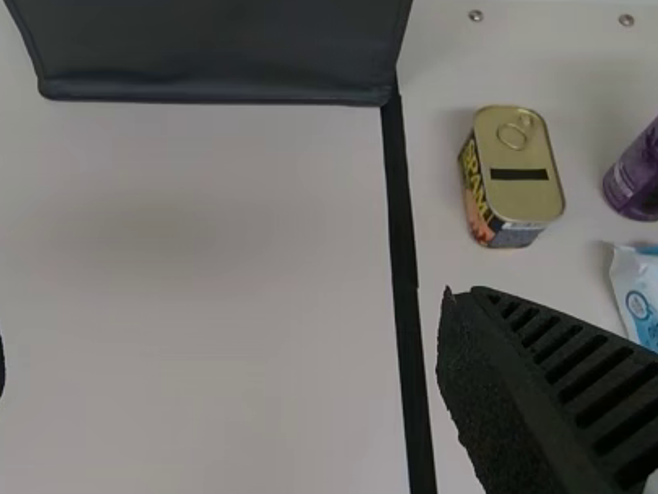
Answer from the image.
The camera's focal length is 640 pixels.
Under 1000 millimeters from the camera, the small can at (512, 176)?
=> yes
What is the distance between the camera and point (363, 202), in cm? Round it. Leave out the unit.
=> 51
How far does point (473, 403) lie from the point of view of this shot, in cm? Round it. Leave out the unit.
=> 10
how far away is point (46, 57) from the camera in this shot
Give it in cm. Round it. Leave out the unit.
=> 49
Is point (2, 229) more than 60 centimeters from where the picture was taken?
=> no
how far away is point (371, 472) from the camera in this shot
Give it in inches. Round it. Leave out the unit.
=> 16
